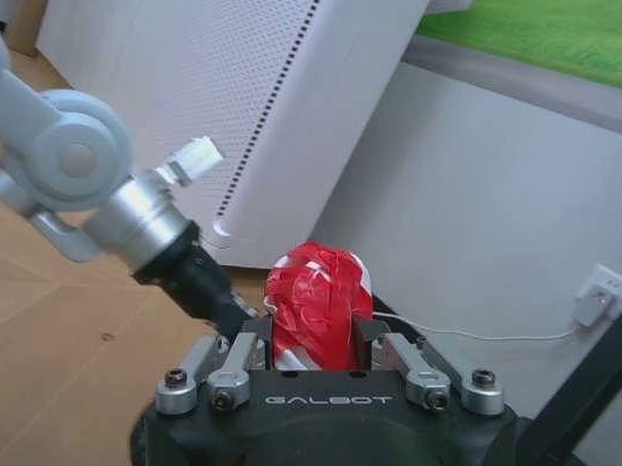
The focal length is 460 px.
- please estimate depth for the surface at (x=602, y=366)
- 0.709 meters
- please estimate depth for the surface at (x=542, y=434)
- 0.728 meters
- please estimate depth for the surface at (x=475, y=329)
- 1.124 meters
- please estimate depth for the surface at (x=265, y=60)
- 0.946 meters
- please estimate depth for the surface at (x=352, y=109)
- 1.051 meters
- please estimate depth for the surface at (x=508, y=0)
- 1.176 meters
